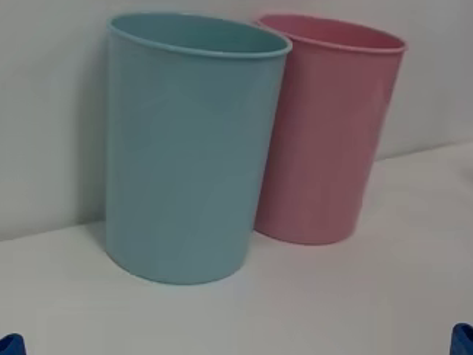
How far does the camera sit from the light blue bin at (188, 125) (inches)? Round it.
18 inches
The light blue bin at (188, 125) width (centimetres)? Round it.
14 centimetres
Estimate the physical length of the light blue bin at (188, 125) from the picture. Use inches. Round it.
10 inches
